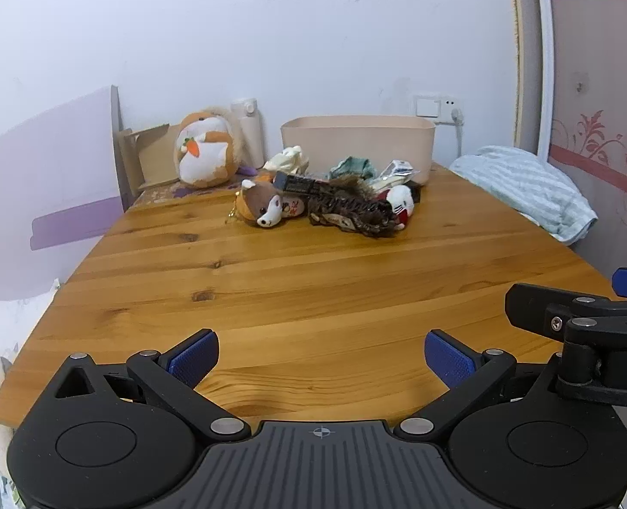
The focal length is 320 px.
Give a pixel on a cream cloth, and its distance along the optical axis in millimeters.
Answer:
[287, 159], 487 millimeters

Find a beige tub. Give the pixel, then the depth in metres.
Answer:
(358,144), 0.569 metres

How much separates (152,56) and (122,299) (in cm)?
69.6

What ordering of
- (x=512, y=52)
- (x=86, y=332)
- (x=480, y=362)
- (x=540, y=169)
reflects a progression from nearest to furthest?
(x=480, y=362) → (x=86, y=332) → (x=540, y=169) → (x=512, y=52)

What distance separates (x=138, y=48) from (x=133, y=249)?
60.9 cm

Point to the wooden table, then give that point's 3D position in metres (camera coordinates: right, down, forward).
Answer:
(280, 284), at (-0.037, 0.033, 0.360)

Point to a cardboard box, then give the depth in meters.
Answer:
(145, 159), 0.750 meters

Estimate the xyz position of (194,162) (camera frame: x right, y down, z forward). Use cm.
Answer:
(-25.4, -19.6, 63.5)

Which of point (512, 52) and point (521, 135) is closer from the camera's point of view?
point (512, 52)

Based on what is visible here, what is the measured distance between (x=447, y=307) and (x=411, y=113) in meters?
0.722

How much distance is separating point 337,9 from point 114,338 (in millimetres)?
880

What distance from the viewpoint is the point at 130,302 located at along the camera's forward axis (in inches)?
13.50

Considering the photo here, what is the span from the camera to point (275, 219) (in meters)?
0.479

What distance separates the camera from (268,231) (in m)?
0.484

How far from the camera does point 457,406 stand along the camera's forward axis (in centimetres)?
6.4

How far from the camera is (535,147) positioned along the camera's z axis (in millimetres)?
905

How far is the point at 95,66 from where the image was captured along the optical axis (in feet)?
2.098

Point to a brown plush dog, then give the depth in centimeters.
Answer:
(265, 206), 46.7 centimeters

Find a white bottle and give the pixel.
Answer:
(250, 133)

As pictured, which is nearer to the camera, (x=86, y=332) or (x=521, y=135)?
(x=86, y=332)

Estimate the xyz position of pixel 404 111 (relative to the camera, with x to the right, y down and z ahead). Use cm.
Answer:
(25.8, -41.1, 83.5)

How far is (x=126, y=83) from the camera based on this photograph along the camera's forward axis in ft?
2.256

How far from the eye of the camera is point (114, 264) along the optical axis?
42.7 cm
